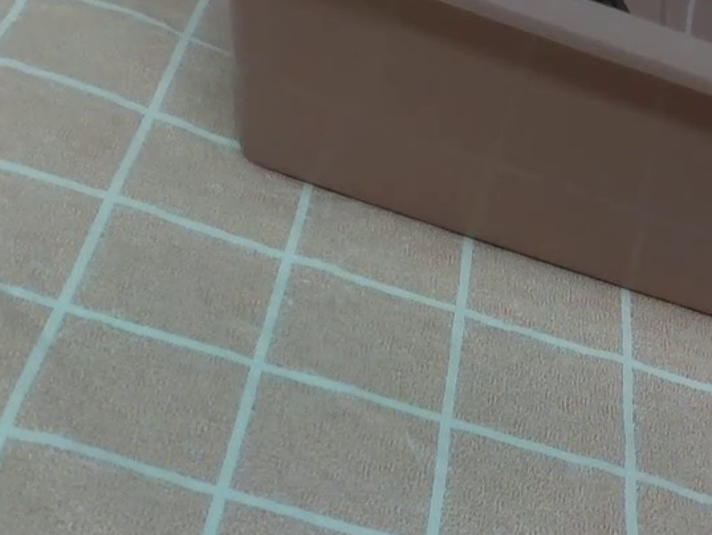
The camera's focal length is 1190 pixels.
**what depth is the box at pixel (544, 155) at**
30.3cm

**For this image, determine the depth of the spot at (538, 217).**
32.3cm

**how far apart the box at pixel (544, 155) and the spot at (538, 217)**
2.5cm

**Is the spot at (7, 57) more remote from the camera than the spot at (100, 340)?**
yes

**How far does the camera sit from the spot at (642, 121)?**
28.5cm

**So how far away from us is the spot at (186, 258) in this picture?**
30.3cm

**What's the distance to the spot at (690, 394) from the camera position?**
32.0cm

